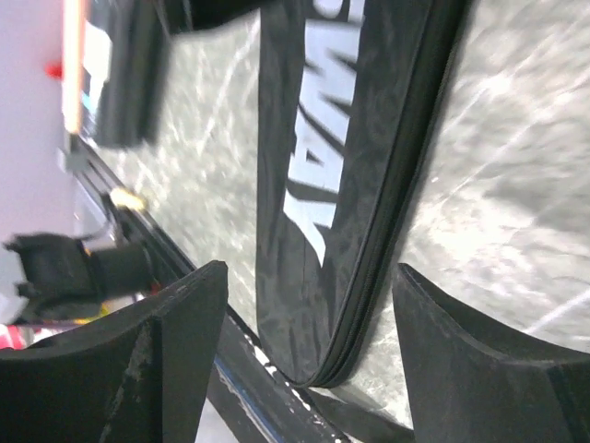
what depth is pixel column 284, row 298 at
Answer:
around 32.2 cm
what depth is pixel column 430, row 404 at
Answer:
around 9.5 cm
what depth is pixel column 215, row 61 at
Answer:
around 35.9 cm
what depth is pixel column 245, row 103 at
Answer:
around 33.5 cm
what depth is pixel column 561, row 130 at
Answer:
around 16.9 cm
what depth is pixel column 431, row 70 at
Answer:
around 20.6 cm
